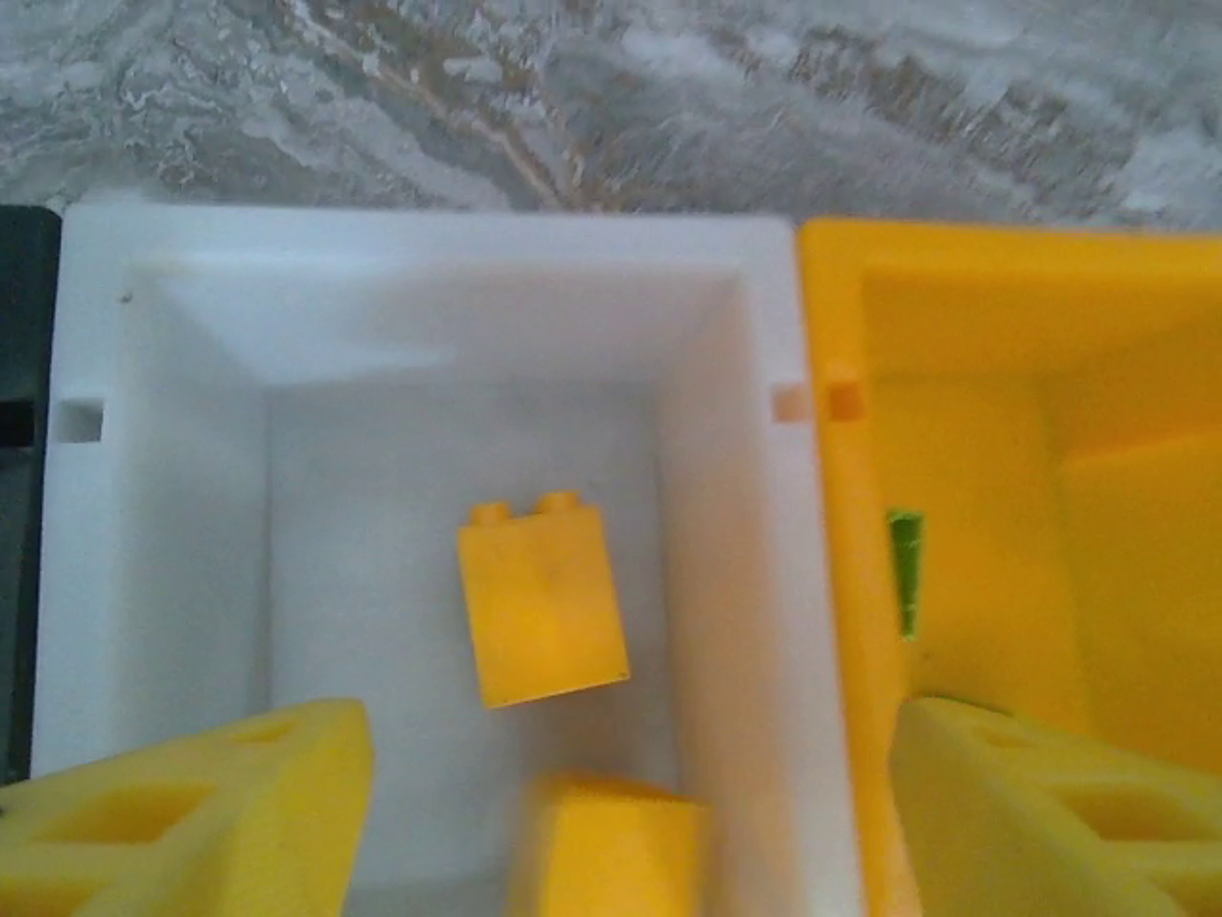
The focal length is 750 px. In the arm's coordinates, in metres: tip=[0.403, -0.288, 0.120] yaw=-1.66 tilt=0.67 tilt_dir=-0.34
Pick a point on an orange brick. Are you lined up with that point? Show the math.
Orange brick: pixel (545, 600)
Where the gripper would land if lowered vertically: (571, 688)
Offset right in the image ≈ -0.006 m
Offset up in the image ≈ 0.019 m
Image right, in the arm's axes = (cos(yaw), sin(yaw)) = (cos(-1.66), sin(-1.66)) = (-0.089, -0.996)
Image up, in the arm's axes = (-sin(yaw), cos(yaw)) = (0.996, -0.089)
Move = offset right · image right + offset up · image up = -0.006 · (-0.089, -0.996) + 0.019 · (0.996, -0.089) = (0.019, 0.004) m
Target = tip + move = (0.403, -0.288) + (0.019, 0.004) = (0.422, -0.284) m
Distance to move = √(0.019² + 0.004²) = 0.019 m
Lined up (within 0.02 m)? 0.019 < 0.02, so yes
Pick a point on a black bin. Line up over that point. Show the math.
Black bin: pixel (18, 383)
Where the gripper would land if lowered vertically: (571, 688)
Offset right in the image ≈ -0.088 m
Offset up in the image ≈ 0.049 m
Image right, in the arm's axes = (cos(yaw), sin(yaw)) = (cos(-1.66), sin(-1.66)) = (-0.089, -0.996)
Image up, in the arm's axes = (-sin(yaw), cos(yaw)) = (0.996, -0.089)
Move = offset right · image right + offset up · image up = -0.088 · (-0.089, -0.996) + 0.049 · (0.996, -0.089) = (0.057, 0.083) m
Target = tip + move = (0.403, -0.288) + (0.057, 0.083) = (0.460, -0.205) m
Distance to move = √(0.057² + 0.083²) = 0.101 m
Lined up before moving (within 0.02 m)? 0.101 ≥ 0.02, so no
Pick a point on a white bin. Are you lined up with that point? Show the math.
White bin: pixel (421, 239)
Where the gripper would land if lowered vertically: (571, 688)
Offset right in the image ≈ -0.031 m
Offset up in the image ≈ 0.077 m
Image right, in the arm's axes = (cos(yaw), sin(yaw)) = (cos(-1.66), sin(-1.66)) = (-0.089, -0.996)
Image up, in the arm's axes = (-sin(yaw), cos(yaw)) = (0.996, -0.089)
Move = offset right · image right + offset up · image up = -0.031 · (-0.089, -0.996) + 0.077 · (0.996, -0.089) = (0.079, 0.024) m
Target = tip + move = (0.403, -0.288) + (0.079, 0.024) = (0.482, -0.264) m
Distance to move = √(0.079² + 0.024²) = 0.083 m
Lined up (within 0.02 m)? 0.083 ≥ 0.02, so no
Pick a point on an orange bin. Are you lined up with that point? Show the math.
Orange bin: pixel (993, 325)
Where the gripper would land if lowered vertically: (571, 688)
Offset right in the image ≈ 0.094 m
Offset up in the image ≈ 0.080 m
Image right, in the arm's axes = (cos(yaw), sin(yaw)) = (cos(-1.66), sin(-1.66)) = (-0.089, -0.996)
Image up, in the arm's axes = (-sin(yaw), cos(yaw)) = (0.996, -0.089)
Move = offset right · image right + offset up · image up = 0.094 · (-0.089, -0.996) + 0.080 · (0.996, -0.089) = (0.071, -0.101) m
Target = tip + move = (0.403, -0.288) + (0.071, -0.101) = (0.474, -0.389) m
Distance to move = √(0.071² + (-0.101)²) = 0.123 m
Lined up (within 0.02 m)? 0.123 ≥ 0.02, so no
